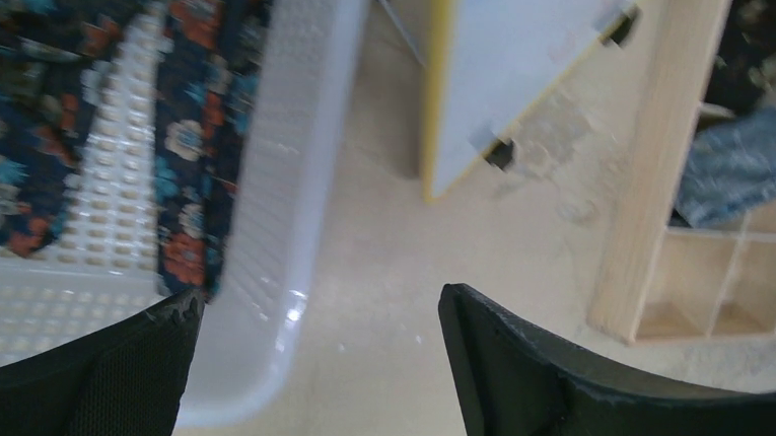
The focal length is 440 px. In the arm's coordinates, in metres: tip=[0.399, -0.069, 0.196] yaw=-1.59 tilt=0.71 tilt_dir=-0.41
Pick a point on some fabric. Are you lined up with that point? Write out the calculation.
Fabric: pixel (726, 186)
Where the gripper would land, going straight down: (287, 241)
Offset right in the image ~ 0.379 m
Offset up in the image ~ 0.014 m
Image right, in the arm's axes = (cos(yaw), sin(yaw)) = (cos(-1.59), sin(-1.59)) = (-0.019, -1.000)
Image up, in the arm's axes = (-sin(yaw), cos(yaw)) = (1.000, -0.019)
Move = offset right * image right + offset up * image up = 0.379 * (-0.019, -1.000) + 0.014 * (1.000, -0.019) = (0.007, -0.379) m
New position = tip + move = (0.399, -0.069) + (0.007, -0.379) = (0.406, -0.448) m
Distance to move = sqrt(0.007**2 + (-0.379)**2) = 0.379 m
Lined up (within 0.02 m)? 0.379 >= 0.02, so no
